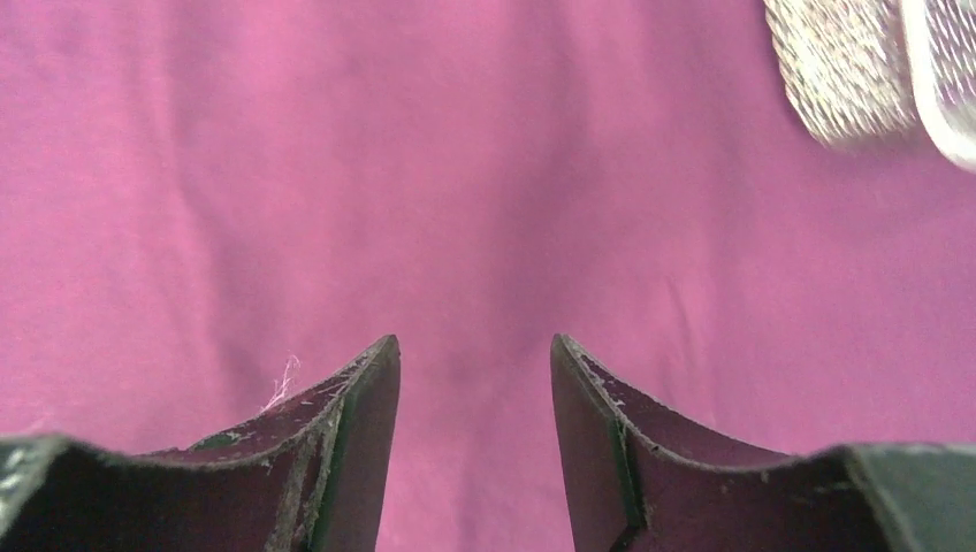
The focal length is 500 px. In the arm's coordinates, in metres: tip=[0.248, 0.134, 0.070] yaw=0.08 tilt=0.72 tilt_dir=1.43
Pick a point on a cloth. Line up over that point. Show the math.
Cloth: at (313, 175)
Spot straight below the gripper: (446, 309)
Offset right in the image ≈ -0.049 m
Offset up in the image ≈ 0.053 m
Image right, in the arm's axes = (cos(yaw), sin(yaw)) = (cos(0.08), sin(0.08)) = (0.997, 0.080)
Image up, in the arm's axes = (-sin(yaw), cos(yaw)) = (-0.080, 0.997)
Move = offset right × image right + offset up × image up = -0.049 × (0.997, 0.080) + 0.053 × (-0.080, 0.997) = (-0.053, 0.049) m
Goal = tip + move = (0.248, 0.134) + (-0.053, 0.049) = (0.195, 0.183) m
Length of the move = √((-0.053)² + 0.049²) = 0.072 m
Lined up before moving (within 0.02 m)? 0.072 ≥ 0.02, so no
